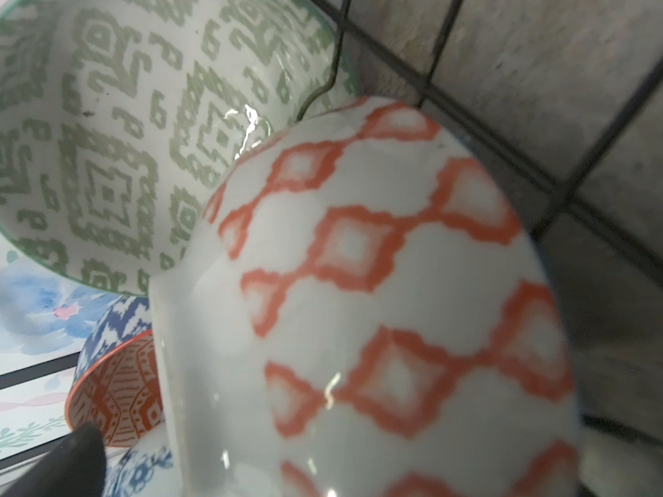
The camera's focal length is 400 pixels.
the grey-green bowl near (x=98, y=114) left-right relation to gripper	left
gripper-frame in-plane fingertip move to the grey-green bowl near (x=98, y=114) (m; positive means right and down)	[-0.062, -0.055]
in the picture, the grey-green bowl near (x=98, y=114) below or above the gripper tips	above
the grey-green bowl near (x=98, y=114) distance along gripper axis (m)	0.071
